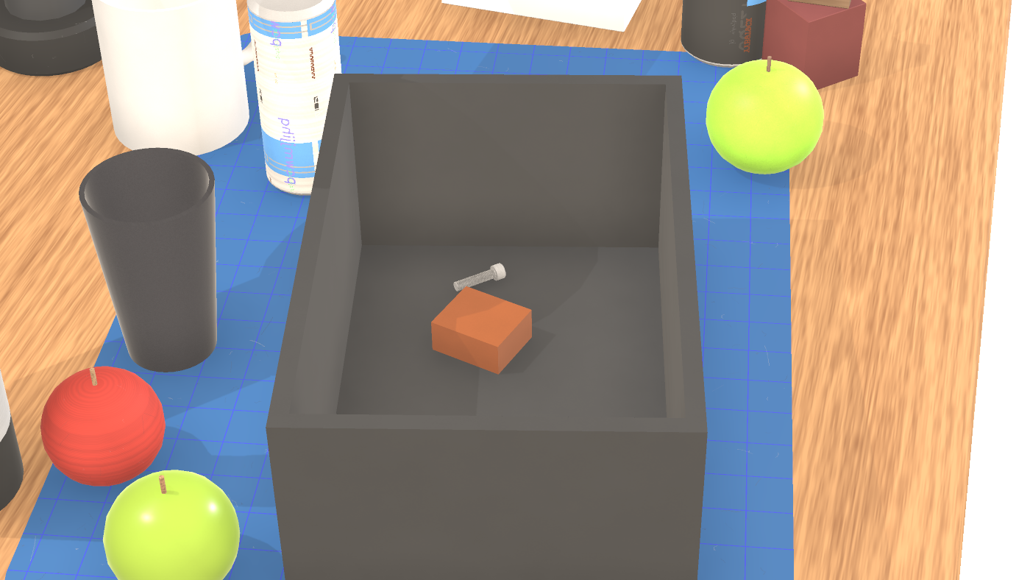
what depth is the surface at (490, 143) at
A) 0.636 m
B) 1.111 m
-> B
what depth is the can seen at (293, 84) at
A) 0.796 m
B) 1.150 m
-> B
what depth is the block seen at (482, 330) at
A) 1.064 m
B) 2.134 m
-> A
